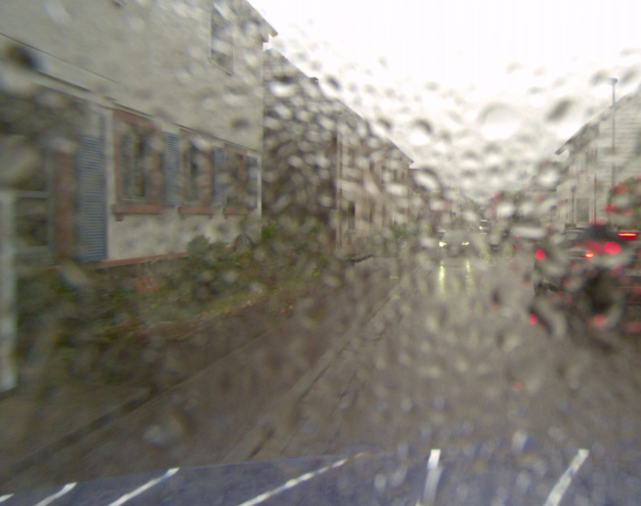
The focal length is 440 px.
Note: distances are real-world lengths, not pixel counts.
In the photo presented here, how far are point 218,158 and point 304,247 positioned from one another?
2940 mm

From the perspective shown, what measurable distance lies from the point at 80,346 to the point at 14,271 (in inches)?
66.2

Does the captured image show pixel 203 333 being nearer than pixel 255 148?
Yes

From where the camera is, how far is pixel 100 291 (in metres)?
7.93

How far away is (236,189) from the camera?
39.6 feet

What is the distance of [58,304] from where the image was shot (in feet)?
21.1

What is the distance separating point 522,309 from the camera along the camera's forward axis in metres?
7.90

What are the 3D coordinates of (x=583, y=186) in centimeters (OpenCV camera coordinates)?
(1559, -392, 2293)

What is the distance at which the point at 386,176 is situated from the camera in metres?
27.2

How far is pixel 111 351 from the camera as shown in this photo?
518 cm

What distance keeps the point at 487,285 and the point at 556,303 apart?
3305mm

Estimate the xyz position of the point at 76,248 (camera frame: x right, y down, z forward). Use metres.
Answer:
(-3.28, -0.09, 7.37)

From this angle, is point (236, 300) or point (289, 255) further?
point (289, 255)

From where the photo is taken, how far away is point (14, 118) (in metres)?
4.24

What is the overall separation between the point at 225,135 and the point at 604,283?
29.4ft

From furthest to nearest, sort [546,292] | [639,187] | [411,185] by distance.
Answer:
1. [411,185]
2. [639,187]
3. [546,292]

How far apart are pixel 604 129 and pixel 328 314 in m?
20.8

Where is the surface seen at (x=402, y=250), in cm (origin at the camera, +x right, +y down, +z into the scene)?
(394, -11, 2027)

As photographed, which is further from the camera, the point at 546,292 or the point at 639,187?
the point at 639,187

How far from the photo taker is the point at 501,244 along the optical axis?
25237mm

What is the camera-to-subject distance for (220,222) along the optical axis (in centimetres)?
1116

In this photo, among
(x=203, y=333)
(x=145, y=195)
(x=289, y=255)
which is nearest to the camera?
(x=203, y=333)

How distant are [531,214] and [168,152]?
4429 centimetres
